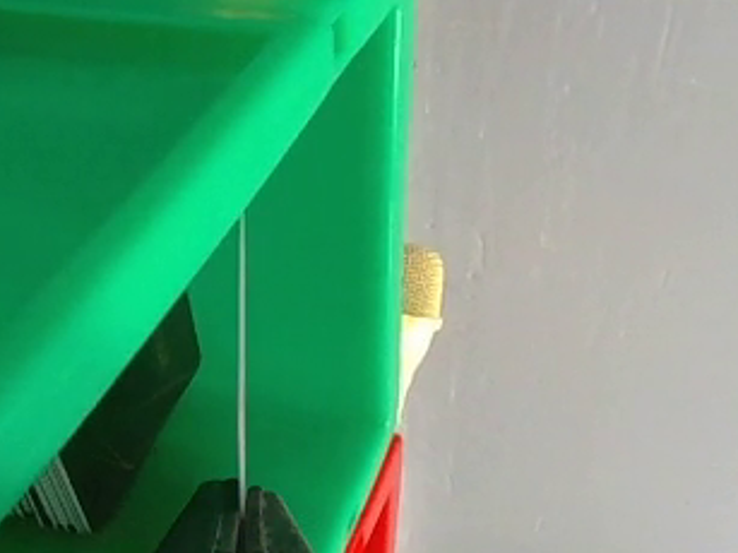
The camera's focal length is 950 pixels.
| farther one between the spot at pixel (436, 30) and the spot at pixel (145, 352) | the spot at pixel (436, 30) |
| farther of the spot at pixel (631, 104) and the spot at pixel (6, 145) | the spot at pixel (631, 104) |
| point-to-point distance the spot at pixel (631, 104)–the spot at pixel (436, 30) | 9.3 cm |
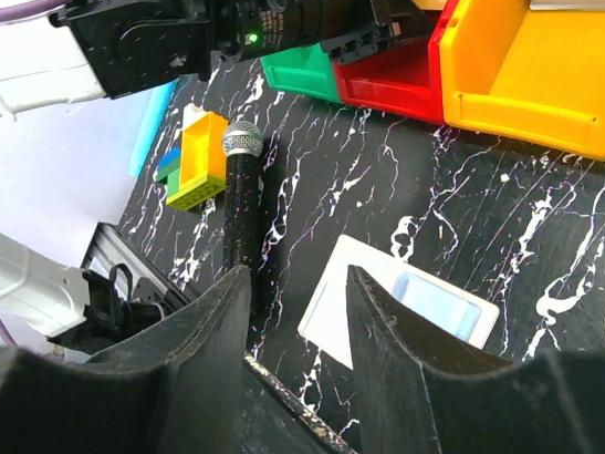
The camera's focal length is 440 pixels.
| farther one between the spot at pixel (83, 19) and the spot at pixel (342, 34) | the spot at pixel (342, 34) |
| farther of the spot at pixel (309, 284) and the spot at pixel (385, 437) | the spot at pixel (309, 284) |
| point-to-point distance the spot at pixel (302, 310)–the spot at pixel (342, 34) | 26.0 cm |
